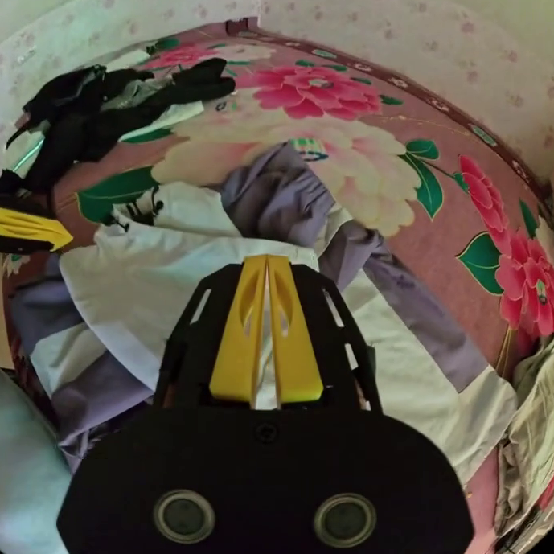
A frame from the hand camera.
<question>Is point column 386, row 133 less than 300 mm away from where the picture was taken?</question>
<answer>no</answer>
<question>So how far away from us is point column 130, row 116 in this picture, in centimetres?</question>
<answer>roughly 43.1 cm</answer>
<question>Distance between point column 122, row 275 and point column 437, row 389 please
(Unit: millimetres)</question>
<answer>roughly 463 mm</answer>
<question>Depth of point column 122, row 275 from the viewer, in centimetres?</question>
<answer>roughly 24.8 cm</answer>
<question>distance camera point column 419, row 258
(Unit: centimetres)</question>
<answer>roughly 37.1 cm</answer>
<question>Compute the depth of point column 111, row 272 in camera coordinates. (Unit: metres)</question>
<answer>roughly 0.246 m</answer>
